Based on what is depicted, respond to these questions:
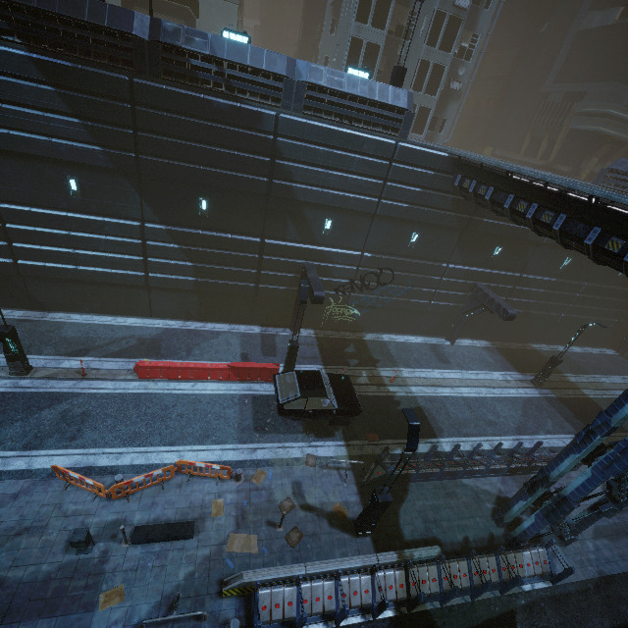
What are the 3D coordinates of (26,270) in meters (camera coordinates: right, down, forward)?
(-14.72, -2.23, 16.05)

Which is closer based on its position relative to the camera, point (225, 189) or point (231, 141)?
point (231, 141)

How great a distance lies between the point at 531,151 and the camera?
3872cm

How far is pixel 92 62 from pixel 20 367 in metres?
13.3

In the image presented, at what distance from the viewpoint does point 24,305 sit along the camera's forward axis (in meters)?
17.3

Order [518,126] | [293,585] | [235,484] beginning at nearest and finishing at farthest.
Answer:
1. [293,585]
2. [235,484]
3. [518,126]

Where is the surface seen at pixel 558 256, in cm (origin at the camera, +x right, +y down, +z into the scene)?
(1698, -398, 2178)

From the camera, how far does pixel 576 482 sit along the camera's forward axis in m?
10.0

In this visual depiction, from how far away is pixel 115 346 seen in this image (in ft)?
54.2

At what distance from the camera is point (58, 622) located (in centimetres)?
822

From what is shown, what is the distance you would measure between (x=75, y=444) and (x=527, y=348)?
29875mm

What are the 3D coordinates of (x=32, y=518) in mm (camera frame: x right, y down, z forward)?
(-8855, 6444, 9891)

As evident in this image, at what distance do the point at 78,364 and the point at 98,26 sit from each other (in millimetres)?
14060

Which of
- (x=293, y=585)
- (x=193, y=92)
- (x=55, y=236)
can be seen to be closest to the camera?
(x=293, y=585)

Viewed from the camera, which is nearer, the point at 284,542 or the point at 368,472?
the point at 284,542

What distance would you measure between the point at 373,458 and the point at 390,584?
4.72 m

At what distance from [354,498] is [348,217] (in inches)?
542

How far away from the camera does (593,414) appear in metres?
20.2

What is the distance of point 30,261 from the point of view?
627 inches

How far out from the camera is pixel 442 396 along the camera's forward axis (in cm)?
1861

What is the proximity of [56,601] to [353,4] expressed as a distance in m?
35.2

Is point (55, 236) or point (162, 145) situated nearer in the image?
point (162, 145)

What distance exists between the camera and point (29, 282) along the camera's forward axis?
1662 centimetres
